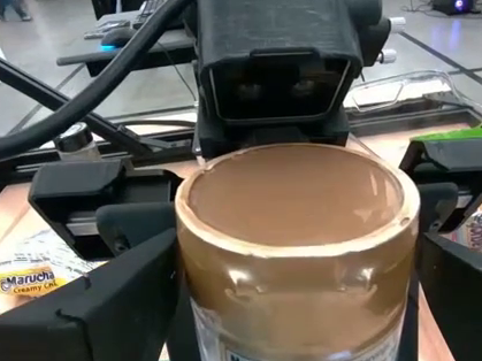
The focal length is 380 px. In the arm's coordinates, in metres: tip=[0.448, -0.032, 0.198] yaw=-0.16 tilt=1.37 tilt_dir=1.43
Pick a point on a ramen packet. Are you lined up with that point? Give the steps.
Ramen packet: at (41, 266)
Spot straight below the gripper: (303, 246)
Error right in the image ≈ -0.254 m
Error up in the image ≈ 0.183 m, ignoring height (the point only appears below the landing spot because of the viewpoint)
Image right, in the arm's axes = (cos(yaw), sin(yaw)) = (cos(-0.16), sin(-0.16)) = (0.987, -0.159)
Image up, in the arm's axes = (-sin(yaw), cos(yaw)) = (0.159, 0.987)
Move = error right × image right + error up × image up = -0.254 × (0.987, -0.159) + 0.183 × (0.159, 0.987) = (-0.222, 0.221) m
Target = tip + move = (0.448, -0.032) + (-0.222, 0.221) = (0.226, 0.189) m
Distance to move = √((-0.222)² + 0.221²) = 0.313 m
Lined up (within 0.02 m)? 0.313 ≥ 0.02, so no
